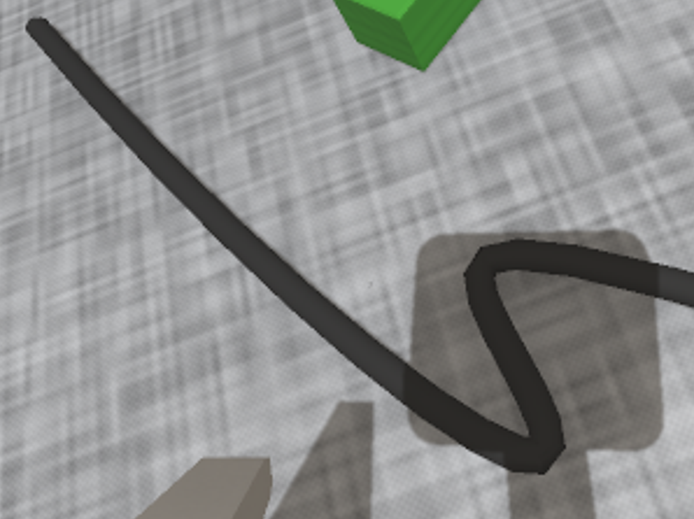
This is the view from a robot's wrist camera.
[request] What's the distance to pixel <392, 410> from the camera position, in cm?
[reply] 15.4 centimeters
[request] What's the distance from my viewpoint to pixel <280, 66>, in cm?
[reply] 20.5 centimeters
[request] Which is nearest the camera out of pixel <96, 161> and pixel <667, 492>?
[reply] pixel <667, 492>
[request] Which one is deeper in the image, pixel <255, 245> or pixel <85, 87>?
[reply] pixel <85, 87>
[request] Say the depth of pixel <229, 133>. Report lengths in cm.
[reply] 20.1 centimeters
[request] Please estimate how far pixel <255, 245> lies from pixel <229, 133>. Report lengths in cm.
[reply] 3.9 centimeters
